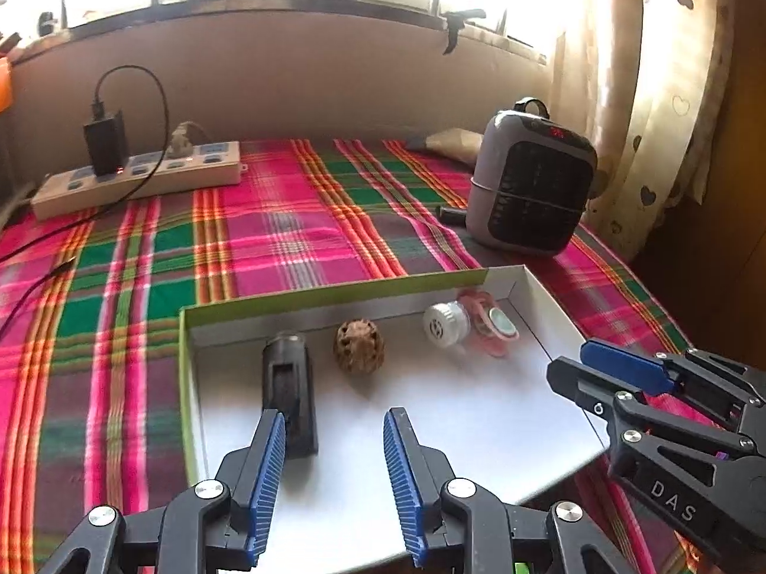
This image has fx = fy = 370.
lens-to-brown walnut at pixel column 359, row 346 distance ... 196 millimetres
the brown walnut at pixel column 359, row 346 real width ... 29 millimetres
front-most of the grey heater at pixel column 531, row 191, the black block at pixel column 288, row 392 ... the black block
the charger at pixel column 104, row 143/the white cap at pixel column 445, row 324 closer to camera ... the white cap
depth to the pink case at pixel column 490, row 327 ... 224 millimetres
